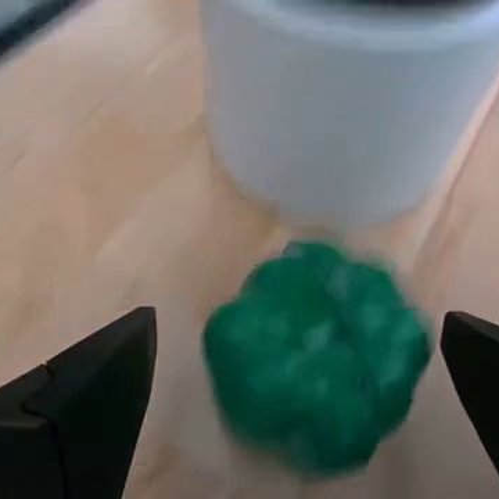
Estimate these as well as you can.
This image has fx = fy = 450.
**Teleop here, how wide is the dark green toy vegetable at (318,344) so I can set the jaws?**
About 42 millimeters across.

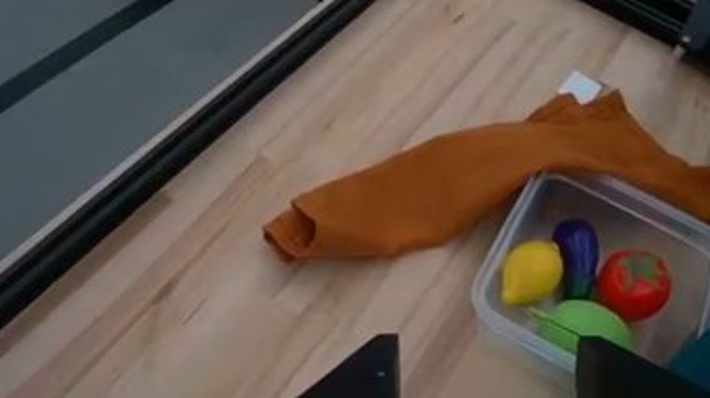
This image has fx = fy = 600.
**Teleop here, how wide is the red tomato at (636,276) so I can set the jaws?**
About 54 millimeters across.

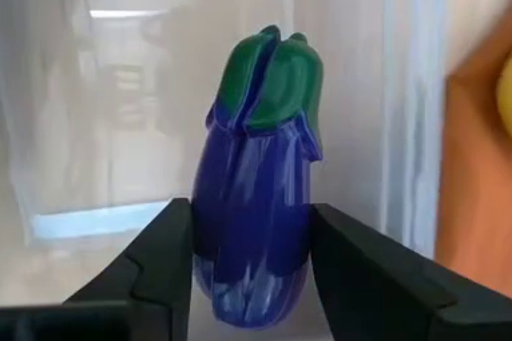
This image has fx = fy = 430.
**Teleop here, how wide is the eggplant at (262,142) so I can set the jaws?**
About 25 millimeters across.

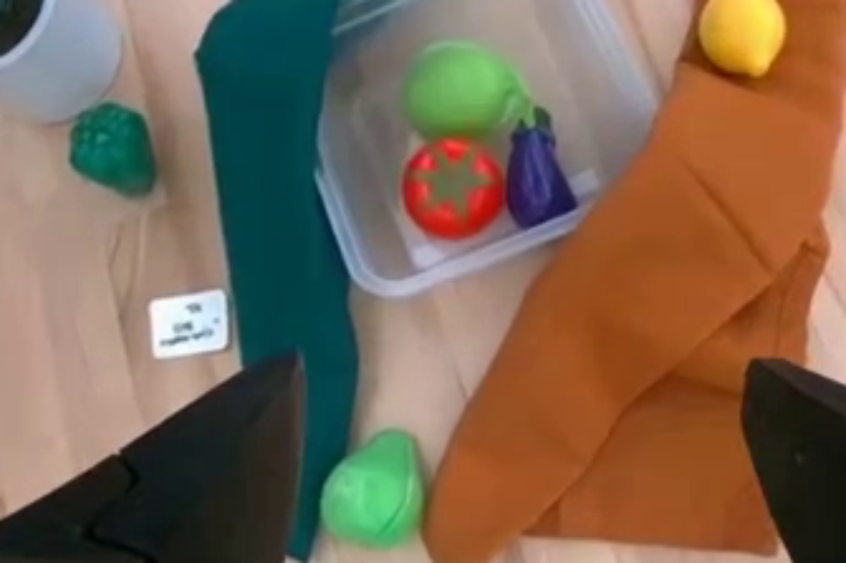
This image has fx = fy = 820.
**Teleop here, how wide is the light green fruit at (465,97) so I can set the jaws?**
About 67 millimeters across.

